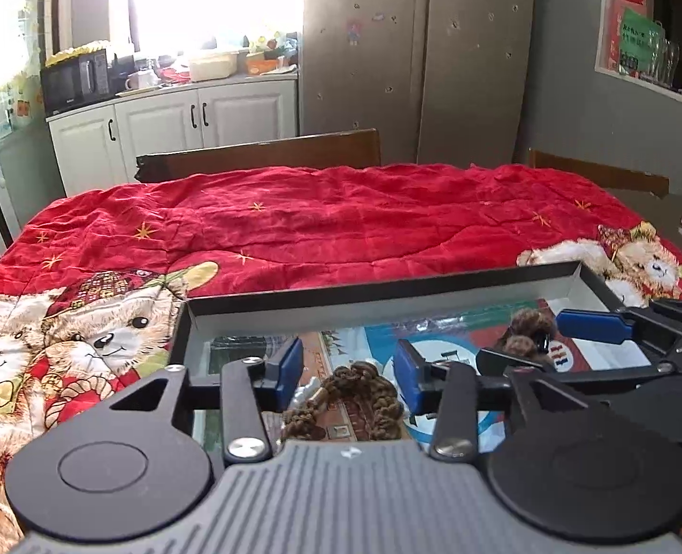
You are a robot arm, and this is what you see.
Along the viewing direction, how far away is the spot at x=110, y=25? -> 1301 mm
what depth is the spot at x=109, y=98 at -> 1289 mm
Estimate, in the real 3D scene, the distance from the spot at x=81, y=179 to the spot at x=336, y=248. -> 1873 mm
